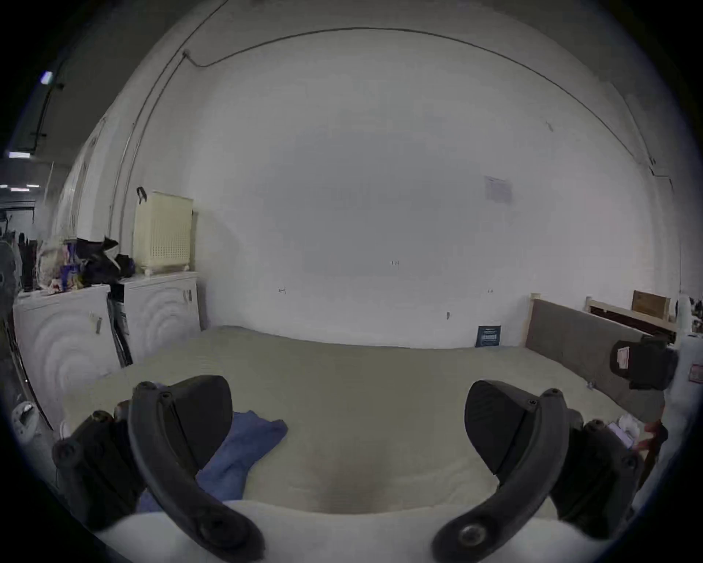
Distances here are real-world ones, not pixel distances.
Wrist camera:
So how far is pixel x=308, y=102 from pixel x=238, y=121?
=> 56.6 cm
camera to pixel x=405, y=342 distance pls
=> 114.1 cm
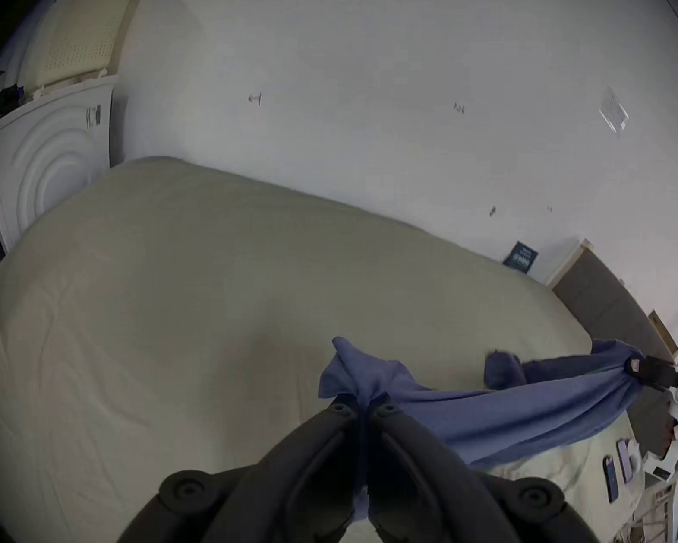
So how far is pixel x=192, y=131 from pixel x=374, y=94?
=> 66.3 cm
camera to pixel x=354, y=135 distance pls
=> 73.6 cm
